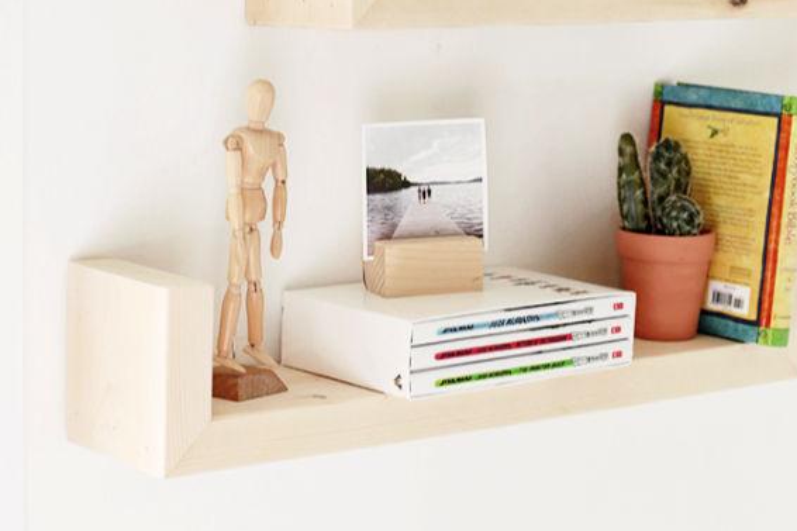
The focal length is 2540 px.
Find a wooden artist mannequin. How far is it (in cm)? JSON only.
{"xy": [245, 221], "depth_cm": 160.3}
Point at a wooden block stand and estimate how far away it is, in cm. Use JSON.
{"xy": [424, 266], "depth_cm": 166.9}
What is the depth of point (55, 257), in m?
1.59
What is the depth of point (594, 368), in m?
1.67
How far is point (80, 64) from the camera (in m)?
1.60
